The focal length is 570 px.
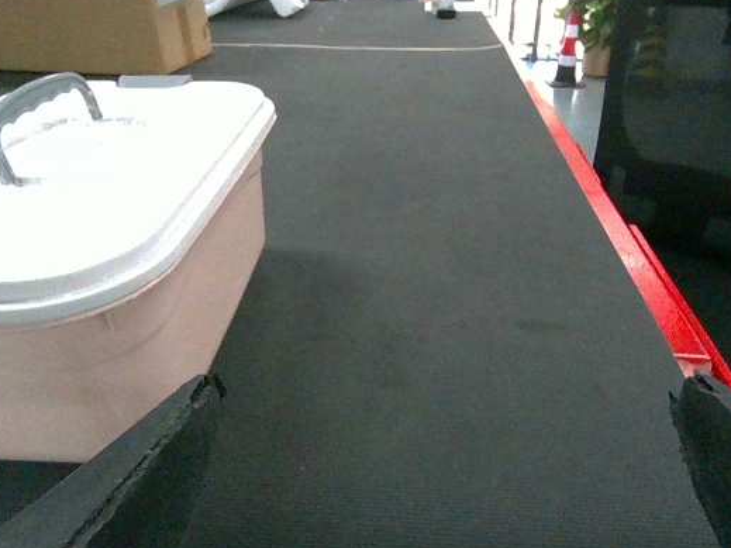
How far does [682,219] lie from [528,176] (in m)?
0.738

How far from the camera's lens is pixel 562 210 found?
25.76 inches

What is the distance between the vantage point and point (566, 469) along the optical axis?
13.69 inches

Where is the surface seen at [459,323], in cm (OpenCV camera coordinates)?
(7.9, 4.1, 47.2)

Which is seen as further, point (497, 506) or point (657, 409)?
point (657, 409)

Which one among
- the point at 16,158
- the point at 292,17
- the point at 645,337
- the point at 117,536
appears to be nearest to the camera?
the point at 117,536

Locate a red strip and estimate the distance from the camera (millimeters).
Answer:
[631,266], 546 millimeters

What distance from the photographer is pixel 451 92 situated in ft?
3.589

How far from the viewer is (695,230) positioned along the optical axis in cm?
125.5

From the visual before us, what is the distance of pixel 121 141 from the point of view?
1.295 ft

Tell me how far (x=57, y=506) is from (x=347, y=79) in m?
1.190

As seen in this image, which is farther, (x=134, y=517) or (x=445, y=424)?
(x=445, y=424)

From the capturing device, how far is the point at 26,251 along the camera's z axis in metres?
0.267

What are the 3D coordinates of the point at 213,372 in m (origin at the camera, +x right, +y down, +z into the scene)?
(-0.113, 0.074, 0.428)

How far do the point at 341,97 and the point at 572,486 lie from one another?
0.877m

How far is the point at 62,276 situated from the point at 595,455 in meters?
0.318

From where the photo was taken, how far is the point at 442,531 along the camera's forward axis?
0.320 meters

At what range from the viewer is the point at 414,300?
50.0 centimetres

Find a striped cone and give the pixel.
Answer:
(568, 47)
